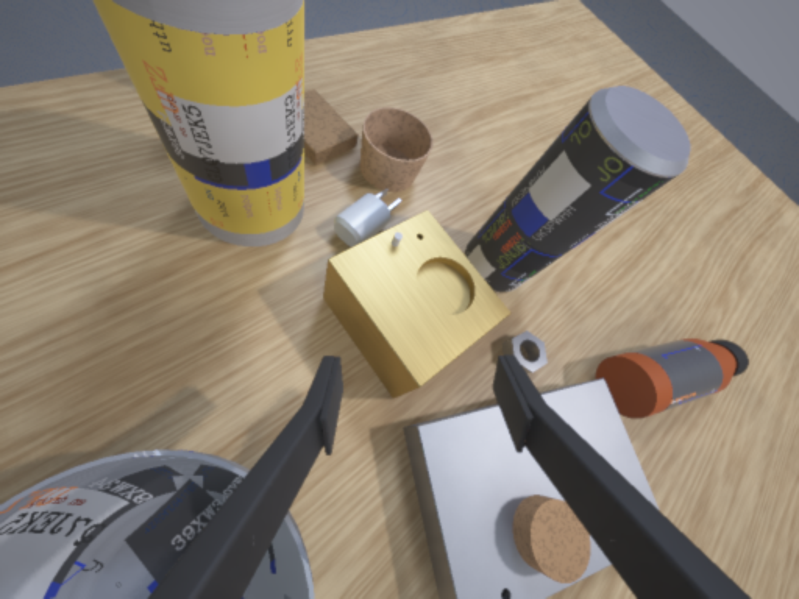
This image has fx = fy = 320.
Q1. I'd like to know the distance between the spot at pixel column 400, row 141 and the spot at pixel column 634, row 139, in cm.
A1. 18.1 centimeters

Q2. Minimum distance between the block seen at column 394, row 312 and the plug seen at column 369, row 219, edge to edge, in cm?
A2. 1.7 centimeters

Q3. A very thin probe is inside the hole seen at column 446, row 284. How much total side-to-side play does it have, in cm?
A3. 3.5 centimeters

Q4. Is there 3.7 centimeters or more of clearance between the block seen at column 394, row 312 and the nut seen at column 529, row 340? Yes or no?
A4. no

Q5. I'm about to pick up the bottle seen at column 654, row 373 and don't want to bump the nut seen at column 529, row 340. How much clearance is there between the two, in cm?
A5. 4.7 centimeters

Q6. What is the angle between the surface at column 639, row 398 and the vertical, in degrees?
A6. 0 deg

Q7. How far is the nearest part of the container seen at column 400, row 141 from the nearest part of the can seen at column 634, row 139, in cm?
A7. 6.5 centimeters

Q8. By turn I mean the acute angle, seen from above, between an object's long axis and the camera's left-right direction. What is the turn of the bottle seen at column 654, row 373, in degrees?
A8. 14 deg

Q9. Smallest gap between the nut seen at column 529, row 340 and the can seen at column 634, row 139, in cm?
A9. 3.4 centimeters

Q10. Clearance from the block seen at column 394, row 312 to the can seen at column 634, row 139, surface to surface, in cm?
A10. 3.3 centimeters

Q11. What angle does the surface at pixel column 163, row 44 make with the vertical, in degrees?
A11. 0 deg

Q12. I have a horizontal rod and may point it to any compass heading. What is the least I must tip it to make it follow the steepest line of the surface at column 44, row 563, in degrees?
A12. 56 deg

